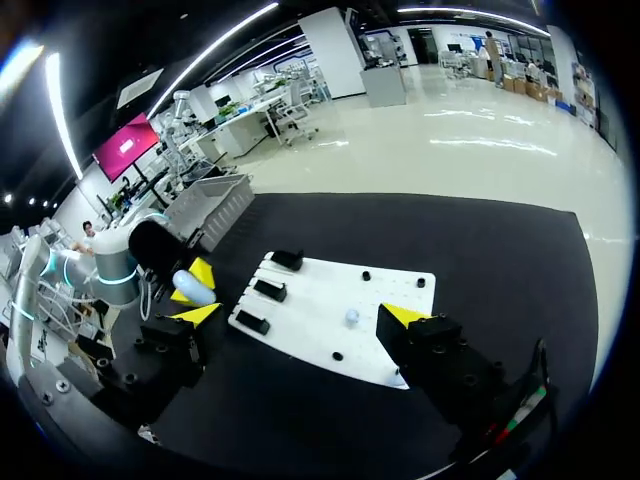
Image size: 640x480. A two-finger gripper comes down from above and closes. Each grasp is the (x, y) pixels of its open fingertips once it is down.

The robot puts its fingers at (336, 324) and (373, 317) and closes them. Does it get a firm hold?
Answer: Yes

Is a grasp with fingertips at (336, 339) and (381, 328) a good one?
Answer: No

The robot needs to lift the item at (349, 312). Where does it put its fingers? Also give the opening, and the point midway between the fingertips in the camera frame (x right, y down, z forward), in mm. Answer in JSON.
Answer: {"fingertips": [[342, 327], [367, 314]], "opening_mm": 36, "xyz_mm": [59, 111, 248]}

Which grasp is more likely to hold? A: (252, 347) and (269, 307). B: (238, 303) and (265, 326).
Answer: A

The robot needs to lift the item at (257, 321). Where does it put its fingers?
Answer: [[250, 336], [262, 313]]

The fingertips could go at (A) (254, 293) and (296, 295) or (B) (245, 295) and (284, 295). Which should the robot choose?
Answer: A

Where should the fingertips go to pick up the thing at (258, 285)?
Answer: [[268, 304], [279, 283]]

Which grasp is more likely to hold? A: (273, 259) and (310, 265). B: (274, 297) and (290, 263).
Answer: A

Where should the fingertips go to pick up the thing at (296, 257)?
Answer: [[283, 280], [297, 248]]

